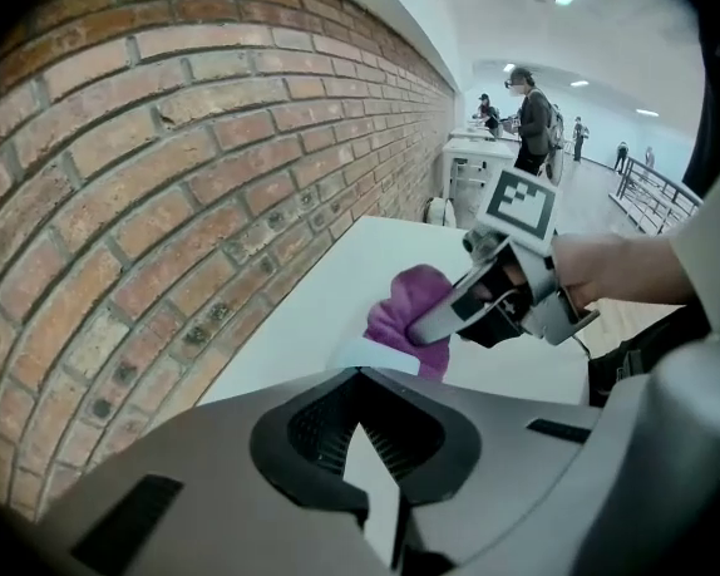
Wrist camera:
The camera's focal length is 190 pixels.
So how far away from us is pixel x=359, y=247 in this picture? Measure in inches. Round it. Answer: 20
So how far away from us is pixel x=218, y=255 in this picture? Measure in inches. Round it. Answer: 10
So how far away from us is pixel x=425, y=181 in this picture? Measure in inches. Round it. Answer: 52
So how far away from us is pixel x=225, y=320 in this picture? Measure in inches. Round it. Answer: 12
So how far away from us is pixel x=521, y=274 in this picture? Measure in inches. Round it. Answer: 5
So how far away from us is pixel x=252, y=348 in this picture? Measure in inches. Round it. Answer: 13
